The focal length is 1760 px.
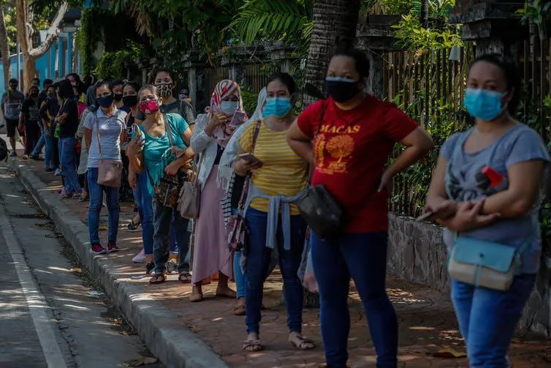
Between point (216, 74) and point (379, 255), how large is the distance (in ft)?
70.9

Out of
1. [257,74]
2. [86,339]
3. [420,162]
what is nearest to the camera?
[86,339]

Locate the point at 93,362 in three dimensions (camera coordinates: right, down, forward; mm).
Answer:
(-1256, 1233, 12191)

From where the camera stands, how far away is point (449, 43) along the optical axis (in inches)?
714

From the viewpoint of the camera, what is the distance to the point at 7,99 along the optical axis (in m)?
48.6

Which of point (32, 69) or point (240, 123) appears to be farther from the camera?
point (32, 69)

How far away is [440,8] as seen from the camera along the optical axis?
24.0 m

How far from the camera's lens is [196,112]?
33268 mm

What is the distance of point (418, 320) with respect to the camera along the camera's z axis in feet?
43.4

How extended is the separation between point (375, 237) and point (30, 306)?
6515 mm

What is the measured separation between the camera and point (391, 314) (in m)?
9.46

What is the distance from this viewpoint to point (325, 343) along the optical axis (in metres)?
9.85

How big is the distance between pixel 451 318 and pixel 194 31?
21.6 meters

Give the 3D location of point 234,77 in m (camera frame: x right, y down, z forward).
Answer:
(-0.62, -1.63, 27.15)

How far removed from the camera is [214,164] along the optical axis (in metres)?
14.6

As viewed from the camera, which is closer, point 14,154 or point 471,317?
point 471,317

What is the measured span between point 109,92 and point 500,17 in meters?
7.13

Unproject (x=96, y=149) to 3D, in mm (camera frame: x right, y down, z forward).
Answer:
(-2003, -384, 19680)

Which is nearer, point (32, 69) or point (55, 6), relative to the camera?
point (55, 6)

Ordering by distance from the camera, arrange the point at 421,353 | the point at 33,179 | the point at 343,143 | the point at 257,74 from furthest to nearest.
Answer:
1. the point at 33,179
2. the point at 257,74
3. the point at 421,353
4. the point at 343,143

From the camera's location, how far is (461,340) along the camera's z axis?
11999mm

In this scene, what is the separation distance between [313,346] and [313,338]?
2.04 feet

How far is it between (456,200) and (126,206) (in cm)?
1978
